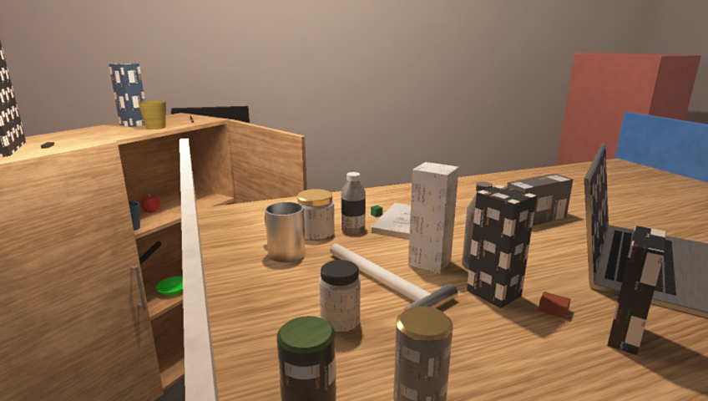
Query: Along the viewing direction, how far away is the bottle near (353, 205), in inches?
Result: Its depth is about 40.2 inches.
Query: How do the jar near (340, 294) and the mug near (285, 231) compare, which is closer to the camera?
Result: Looks like the jar.
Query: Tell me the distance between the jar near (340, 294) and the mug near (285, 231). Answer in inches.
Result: 10.5 inches
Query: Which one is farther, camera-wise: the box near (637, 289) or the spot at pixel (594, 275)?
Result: Probably the spot at pixel (594, 275).
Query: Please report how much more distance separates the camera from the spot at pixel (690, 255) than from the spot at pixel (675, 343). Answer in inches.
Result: That's about 9.8 inches.
